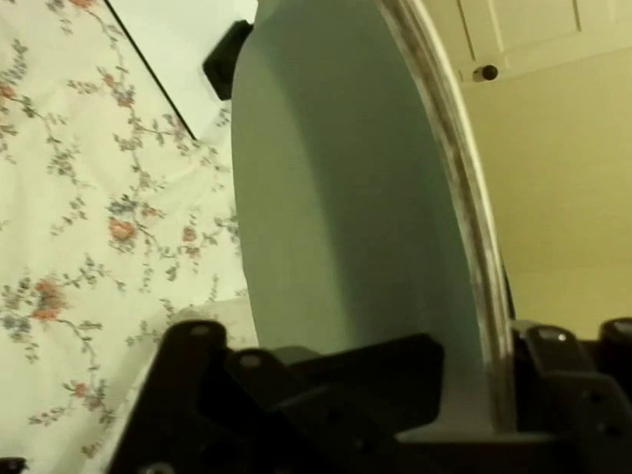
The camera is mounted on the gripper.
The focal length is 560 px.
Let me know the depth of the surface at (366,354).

Roughly 12.3 cm.

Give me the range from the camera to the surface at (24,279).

51.7 cm.

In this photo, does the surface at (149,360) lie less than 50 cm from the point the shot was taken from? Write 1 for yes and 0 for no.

0

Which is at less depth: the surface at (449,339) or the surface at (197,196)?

The surface at (449,339), by the look of it.

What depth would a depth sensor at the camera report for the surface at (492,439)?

Close to 9.5 cm.

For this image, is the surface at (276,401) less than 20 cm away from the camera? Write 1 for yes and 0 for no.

1

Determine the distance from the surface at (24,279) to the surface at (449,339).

Around 48.9 cm, point to point.

